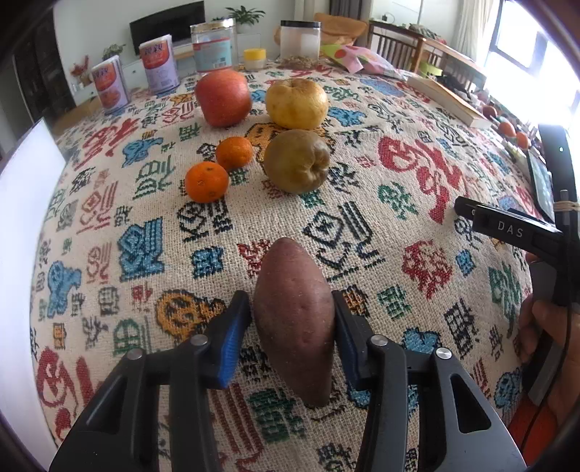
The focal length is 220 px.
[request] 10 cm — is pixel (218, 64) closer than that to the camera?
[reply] No
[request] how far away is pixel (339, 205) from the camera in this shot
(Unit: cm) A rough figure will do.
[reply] 17 cm
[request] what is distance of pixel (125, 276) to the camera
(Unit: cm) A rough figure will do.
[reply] 13 cm
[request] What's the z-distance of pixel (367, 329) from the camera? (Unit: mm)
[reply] 85 mm
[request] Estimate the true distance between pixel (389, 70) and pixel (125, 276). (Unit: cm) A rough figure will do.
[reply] 62 cm
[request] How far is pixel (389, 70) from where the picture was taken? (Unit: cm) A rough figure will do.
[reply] 38 cm
